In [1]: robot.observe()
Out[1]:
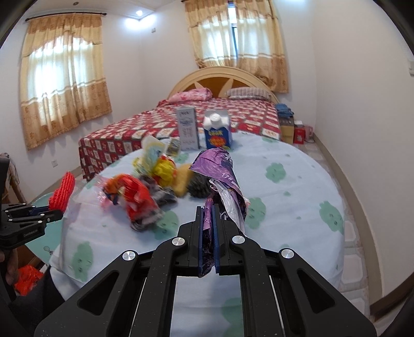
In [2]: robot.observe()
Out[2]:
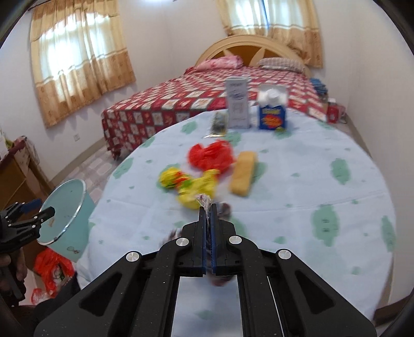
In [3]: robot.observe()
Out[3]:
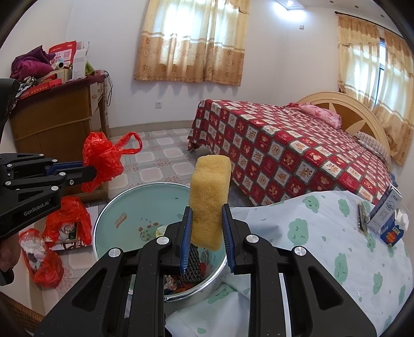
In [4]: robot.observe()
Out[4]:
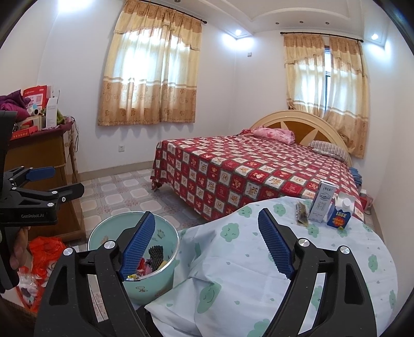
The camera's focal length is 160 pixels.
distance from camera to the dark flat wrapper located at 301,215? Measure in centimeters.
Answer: 41.1 cm
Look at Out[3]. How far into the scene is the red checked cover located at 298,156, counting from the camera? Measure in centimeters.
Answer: 62.5 cm
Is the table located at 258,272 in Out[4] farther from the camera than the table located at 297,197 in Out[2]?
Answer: Yes
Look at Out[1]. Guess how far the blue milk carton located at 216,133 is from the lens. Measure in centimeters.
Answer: 44.2 cm
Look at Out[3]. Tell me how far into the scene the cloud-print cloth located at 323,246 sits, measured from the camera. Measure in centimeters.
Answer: 19.9 cm
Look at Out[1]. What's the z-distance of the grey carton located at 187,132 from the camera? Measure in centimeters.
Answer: 45.9 cm
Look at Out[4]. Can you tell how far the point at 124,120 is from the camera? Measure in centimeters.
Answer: 182.6 cm
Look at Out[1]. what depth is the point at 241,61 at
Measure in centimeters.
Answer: 206.1 cm
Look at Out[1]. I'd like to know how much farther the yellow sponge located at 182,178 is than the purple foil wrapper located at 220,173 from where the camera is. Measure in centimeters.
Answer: 14.5 cm
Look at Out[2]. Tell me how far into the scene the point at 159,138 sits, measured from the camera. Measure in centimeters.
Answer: 39.7 cm
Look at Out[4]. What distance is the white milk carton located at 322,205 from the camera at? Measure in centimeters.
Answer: 38.6 cm
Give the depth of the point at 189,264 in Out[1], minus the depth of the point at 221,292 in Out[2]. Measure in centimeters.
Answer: -6.6 cm
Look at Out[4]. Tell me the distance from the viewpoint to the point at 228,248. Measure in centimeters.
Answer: 30.3 cm
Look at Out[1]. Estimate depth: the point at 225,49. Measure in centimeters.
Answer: 202.9 cm
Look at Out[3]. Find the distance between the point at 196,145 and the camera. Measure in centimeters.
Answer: 160.3 cm
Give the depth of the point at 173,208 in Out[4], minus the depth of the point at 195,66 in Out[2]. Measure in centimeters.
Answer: -95.3 cm
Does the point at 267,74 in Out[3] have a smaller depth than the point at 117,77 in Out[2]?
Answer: No
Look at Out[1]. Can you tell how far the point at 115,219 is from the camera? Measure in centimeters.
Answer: 23.9 cm
